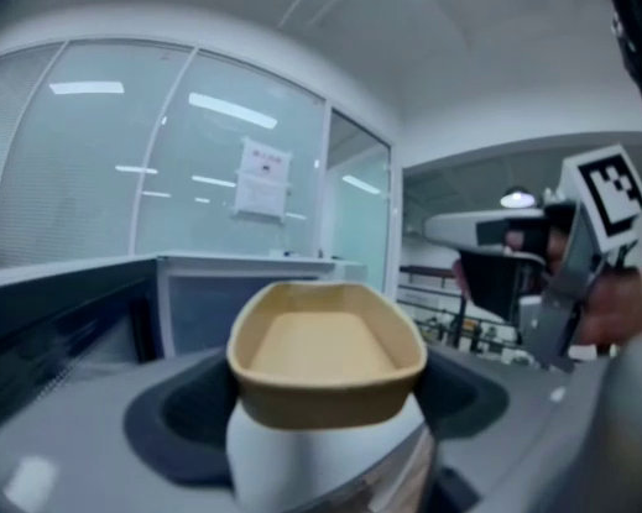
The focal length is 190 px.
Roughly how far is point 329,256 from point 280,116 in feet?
5.30

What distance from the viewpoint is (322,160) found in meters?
1.30

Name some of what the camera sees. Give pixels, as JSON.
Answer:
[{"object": "container", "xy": [323, 355]}]

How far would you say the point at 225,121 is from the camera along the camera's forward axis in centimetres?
91.5

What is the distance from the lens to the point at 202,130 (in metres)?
0.85

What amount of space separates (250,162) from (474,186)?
437.4 centimetres

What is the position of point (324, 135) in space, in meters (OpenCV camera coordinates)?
(0.026, -0.940, 1.297)

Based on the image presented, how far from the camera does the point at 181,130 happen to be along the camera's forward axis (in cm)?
78.3

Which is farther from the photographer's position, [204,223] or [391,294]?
[391,294]

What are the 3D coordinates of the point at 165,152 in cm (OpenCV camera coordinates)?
(-83.8, -55.7, 75.7)

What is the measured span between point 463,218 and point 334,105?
1759 mm

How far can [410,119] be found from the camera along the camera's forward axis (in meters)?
1.82

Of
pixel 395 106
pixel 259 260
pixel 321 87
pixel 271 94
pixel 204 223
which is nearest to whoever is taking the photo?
pixel 259 260

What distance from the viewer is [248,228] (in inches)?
41.58

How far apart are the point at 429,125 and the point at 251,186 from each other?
6.494ft

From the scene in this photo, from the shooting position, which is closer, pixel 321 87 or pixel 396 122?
pixel 321 87

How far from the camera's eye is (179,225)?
0.85m

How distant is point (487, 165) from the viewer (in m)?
2.71
